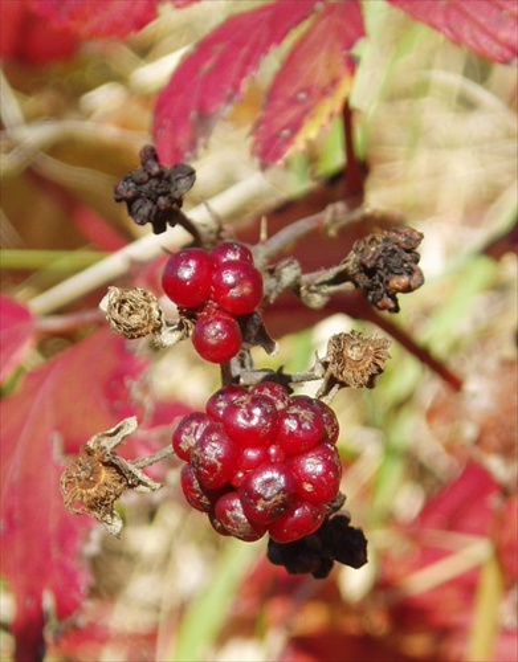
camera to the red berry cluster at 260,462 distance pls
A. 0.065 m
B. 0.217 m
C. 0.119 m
C
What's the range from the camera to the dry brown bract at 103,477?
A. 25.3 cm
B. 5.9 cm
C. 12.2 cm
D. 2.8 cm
C
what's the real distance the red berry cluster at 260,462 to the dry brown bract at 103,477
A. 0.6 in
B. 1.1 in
A
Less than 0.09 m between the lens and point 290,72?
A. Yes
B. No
B
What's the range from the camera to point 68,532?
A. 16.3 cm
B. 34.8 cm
A
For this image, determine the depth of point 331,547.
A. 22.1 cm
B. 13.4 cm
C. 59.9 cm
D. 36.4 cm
B
